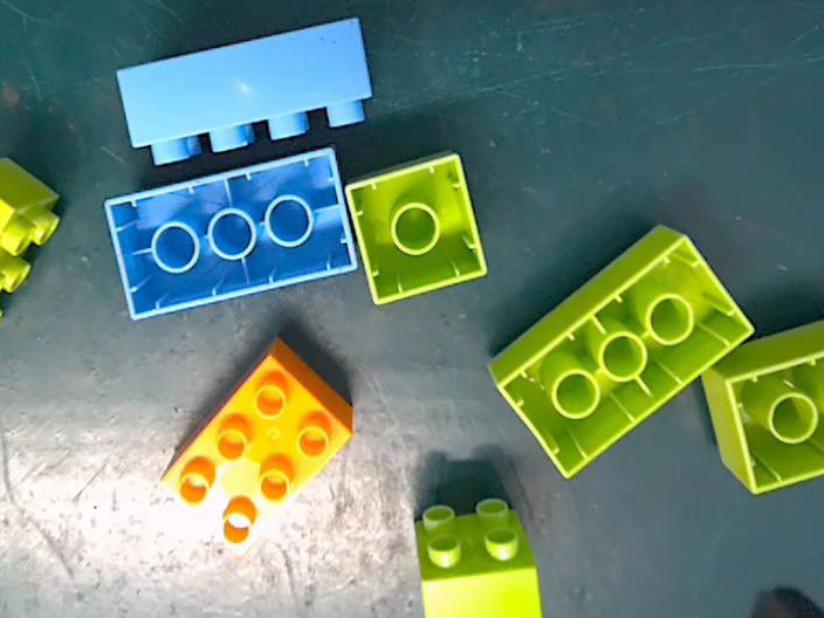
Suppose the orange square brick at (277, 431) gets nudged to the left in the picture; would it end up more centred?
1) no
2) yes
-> 1
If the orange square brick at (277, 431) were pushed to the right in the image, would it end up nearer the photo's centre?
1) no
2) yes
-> 2
